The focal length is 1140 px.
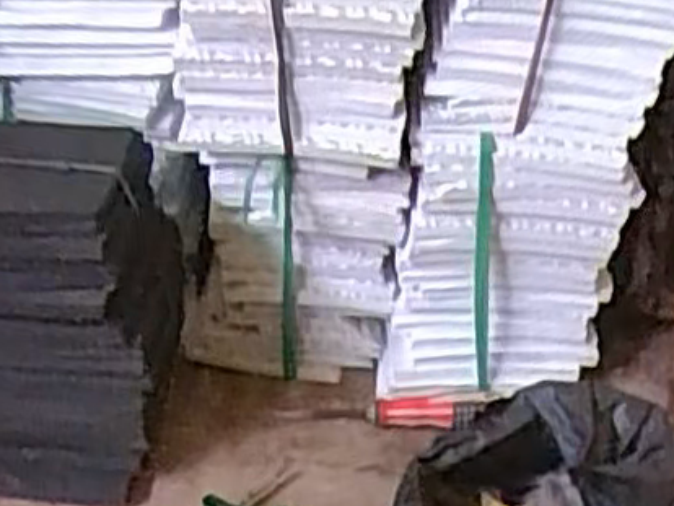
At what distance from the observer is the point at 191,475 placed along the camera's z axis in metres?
0.835

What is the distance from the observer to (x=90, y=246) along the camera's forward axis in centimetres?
71.6

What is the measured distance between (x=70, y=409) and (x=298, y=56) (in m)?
0.287

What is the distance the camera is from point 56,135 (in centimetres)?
78.9

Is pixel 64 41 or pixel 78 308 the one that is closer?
pixel 78 308

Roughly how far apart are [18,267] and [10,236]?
20mm

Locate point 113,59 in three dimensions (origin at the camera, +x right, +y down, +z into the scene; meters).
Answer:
(-0.167, -0.144, 0.855)

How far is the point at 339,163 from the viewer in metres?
0.803

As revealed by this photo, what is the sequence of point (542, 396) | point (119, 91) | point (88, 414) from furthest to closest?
point (119, 91)
point (88, 414)
point (542, 396)

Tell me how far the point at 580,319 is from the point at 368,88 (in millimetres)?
263

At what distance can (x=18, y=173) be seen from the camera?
0.754 metres

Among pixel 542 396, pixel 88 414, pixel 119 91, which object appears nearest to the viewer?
pixel 542 396

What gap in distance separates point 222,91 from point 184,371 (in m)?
0.251

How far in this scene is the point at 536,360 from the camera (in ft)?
2.971

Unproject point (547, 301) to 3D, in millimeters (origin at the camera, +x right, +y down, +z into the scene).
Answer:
(162, 38, 881)

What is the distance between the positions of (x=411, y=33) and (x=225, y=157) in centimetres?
16.0

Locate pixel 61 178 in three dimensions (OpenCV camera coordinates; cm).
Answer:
(-18.3, -4.9, 75.5)

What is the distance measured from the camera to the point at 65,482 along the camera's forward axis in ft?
2.664

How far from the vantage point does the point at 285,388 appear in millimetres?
919

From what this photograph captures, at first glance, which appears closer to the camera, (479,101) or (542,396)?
(542,396)

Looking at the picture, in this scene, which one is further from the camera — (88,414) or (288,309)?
(288,309)

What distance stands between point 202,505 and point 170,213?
0.724 ft

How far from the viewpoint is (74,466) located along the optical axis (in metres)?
0.807
